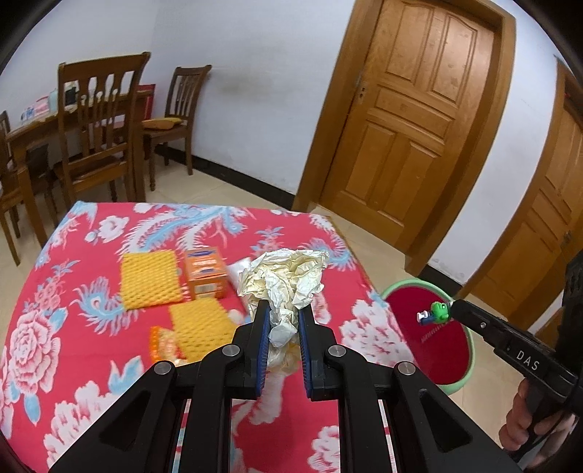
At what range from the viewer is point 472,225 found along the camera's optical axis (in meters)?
1.00

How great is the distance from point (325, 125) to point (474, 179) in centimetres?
92.5

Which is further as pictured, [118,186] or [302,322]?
[118,186]

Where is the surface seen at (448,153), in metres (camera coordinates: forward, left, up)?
(1.051, -1.018, 0.604)

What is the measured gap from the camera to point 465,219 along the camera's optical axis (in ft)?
3.31

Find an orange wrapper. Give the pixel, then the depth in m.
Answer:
(164, 344), 0.181 m

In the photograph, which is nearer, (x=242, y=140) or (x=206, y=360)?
(x=206, y=360)

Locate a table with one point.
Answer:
[38, 132]

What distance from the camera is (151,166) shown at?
129.4cm

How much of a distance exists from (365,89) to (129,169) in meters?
1.48

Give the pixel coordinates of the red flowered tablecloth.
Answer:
[73, 328]

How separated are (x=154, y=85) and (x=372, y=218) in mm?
2227

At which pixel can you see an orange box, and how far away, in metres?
(206, 271), 0.231 metres

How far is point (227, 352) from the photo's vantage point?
74 mm

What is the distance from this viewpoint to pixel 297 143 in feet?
4.29

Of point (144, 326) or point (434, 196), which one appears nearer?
point (144, 326)

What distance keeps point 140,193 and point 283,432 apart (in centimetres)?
144.4

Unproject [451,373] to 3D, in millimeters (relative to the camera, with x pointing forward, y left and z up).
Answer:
(311, -332, -251)

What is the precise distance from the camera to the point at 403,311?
1.454 feet

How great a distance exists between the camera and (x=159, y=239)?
1.012ft

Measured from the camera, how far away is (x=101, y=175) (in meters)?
0.71

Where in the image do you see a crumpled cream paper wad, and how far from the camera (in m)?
(286,277), 0.127 m
